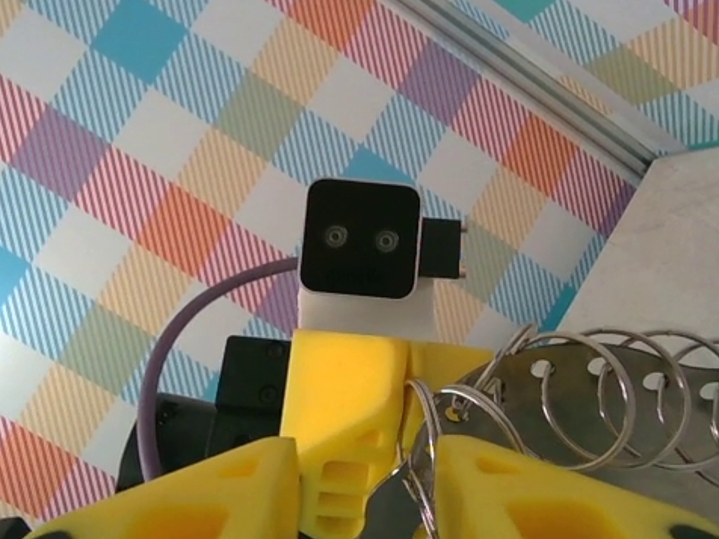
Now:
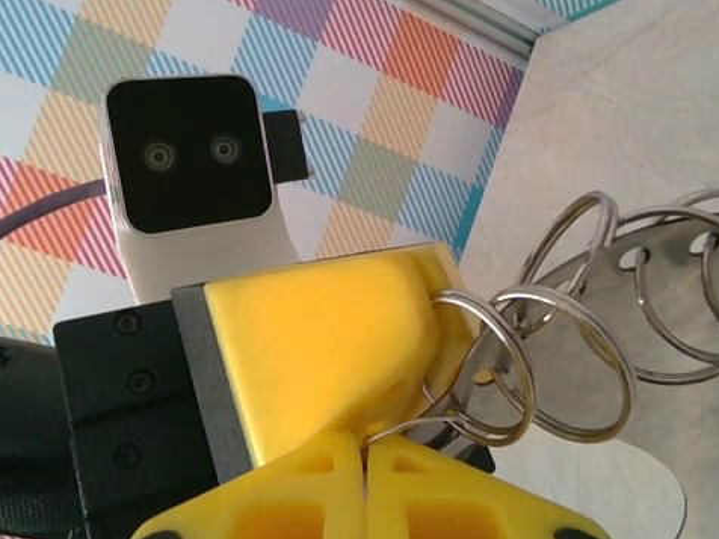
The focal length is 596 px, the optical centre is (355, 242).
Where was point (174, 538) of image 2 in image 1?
on the gripper
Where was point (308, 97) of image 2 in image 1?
[429, 173]
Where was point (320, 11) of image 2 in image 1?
[456, 100]
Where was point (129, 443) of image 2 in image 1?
moved
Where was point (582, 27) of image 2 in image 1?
[701, 159]
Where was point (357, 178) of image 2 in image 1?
hidden
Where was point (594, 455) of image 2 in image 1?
out of view
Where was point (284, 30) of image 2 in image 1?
[420, 112]
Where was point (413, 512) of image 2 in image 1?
on the gripper
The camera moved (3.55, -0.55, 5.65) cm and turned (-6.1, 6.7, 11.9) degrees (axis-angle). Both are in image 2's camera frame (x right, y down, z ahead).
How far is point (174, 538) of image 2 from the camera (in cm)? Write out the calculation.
In image 1: it moves with the camera, so can't triangulate
Depth by eye ≈ 6.3 cm
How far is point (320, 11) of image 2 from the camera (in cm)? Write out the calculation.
In image 1: (456, 100)
Lens distortion: small
With the camera's turn undone = (456, 100) rotated by (6.1, -6.7, -11.9) degrees = (349, 22)
Shift in x = 349 - 320 = 29 px
Pixels from centre = 349 - 355 = -6 px
Depth = (focal length × move right - pixels from centre × move ahead) / shift = (596 × 3.55 - (-6) × 5.65) / 29 = (2115.8 - (-33.9)) / 29 = 2149.7 / 29 = 74.1 cm
